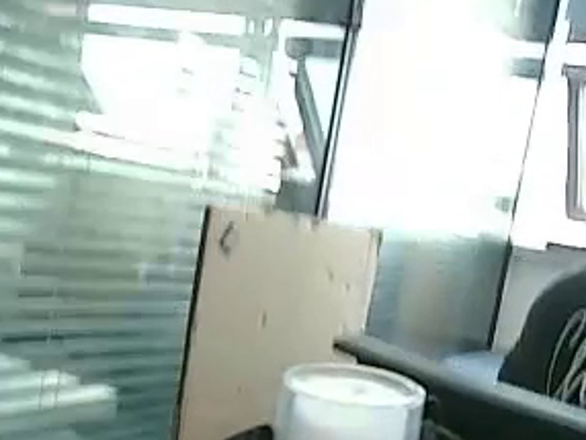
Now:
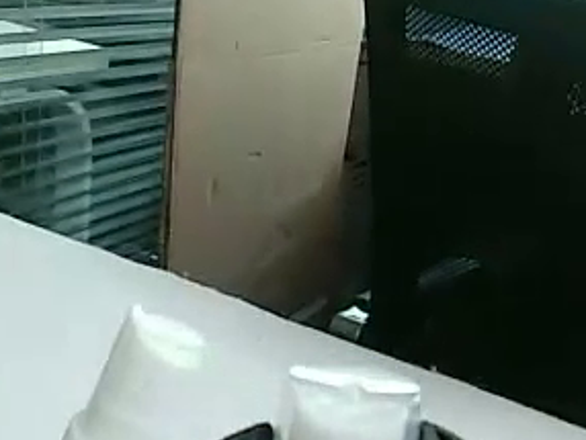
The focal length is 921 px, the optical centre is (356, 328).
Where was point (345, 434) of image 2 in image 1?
moved
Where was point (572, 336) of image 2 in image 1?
out of view
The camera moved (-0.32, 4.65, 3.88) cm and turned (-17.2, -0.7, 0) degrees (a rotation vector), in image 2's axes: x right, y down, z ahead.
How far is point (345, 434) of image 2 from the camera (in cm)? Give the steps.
Same point in image 1: it moved, so can't triangulate
Estimated depth ≈ 13.1 cm
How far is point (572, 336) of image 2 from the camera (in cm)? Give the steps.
Same point in image 1: out of view, so can't triangulate
Estimated depth ≈ 65.0 cm
